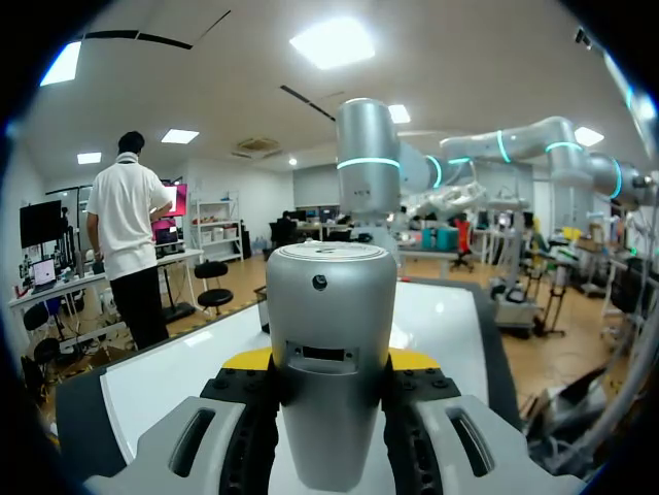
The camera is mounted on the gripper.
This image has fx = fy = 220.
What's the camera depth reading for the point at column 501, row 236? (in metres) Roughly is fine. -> Around 3.6 meters.
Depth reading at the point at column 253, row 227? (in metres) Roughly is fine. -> The depth is 5.5 meters.
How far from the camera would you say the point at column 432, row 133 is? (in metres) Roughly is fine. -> About 3.2 meters from the camera.
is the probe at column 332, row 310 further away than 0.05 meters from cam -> Yes.
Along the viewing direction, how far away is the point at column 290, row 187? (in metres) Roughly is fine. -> The depth is 6.3 meters.
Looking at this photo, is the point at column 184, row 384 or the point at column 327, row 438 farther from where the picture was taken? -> The point at column 184, row 384, it's more distant.
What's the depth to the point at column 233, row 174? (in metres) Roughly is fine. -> The depth is 4.8 meters.
